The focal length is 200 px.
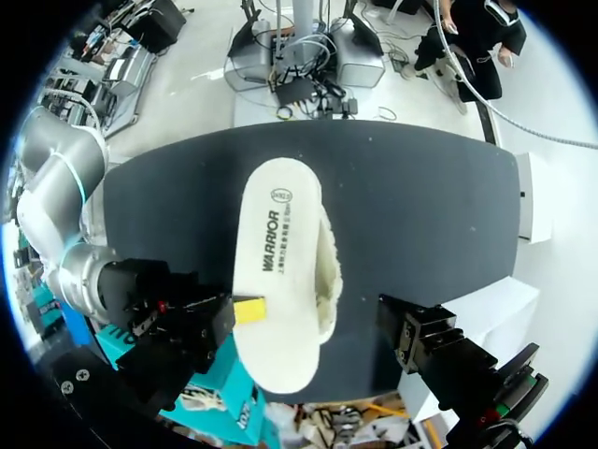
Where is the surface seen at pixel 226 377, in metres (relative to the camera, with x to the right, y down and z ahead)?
(-0.130, 0.245, 0.241)

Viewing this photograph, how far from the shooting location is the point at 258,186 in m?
0.155

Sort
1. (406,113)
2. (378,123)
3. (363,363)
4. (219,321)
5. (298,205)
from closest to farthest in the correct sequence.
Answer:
(219,321), (298,205), (378,123), (363,363), (406,113)

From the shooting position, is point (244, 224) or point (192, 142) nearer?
point (244, 224)

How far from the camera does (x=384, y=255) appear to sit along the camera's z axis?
0.330m

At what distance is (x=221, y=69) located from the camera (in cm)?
92.5

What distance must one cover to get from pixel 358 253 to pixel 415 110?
1.172 metres

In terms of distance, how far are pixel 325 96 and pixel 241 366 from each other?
1.136 meters

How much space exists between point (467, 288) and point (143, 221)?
766 mm

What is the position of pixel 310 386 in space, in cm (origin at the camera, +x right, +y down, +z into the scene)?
(1.5, 39.5, 38.3)

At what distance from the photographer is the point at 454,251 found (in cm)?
32.6

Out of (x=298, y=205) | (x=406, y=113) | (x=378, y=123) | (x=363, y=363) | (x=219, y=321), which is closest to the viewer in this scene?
(x=219, y=321)

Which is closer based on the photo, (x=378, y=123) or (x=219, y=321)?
(x=219, y=321)

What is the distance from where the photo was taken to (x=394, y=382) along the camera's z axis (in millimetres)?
381

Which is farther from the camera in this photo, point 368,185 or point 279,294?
point 368,185

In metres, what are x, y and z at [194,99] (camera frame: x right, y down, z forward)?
(-0.735, -0.870, 0.956)

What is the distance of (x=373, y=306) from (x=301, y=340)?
227 mm

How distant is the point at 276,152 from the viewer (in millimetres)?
309

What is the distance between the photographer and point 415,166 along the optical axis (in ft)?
1.005

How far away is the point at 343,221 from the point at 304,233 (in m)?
0.177

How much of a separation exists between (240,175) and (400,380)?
0.631 m

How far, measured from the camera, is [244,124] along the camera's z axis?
3.005 feet

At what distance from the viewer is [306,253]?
0.161 meters
